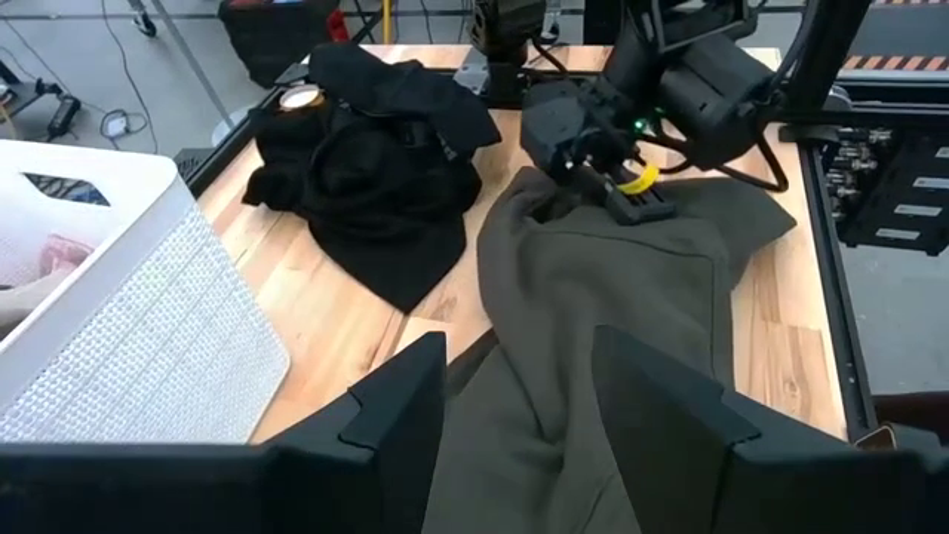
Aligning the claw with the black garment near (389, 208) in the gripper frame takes 10.7 cm left and 5.6 cm down.
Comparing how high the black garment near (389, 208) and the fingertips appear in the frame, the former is higher.
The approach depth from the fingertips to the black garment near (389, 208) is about 41.0 cm.
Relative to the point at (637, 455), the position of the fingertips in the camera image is higher.
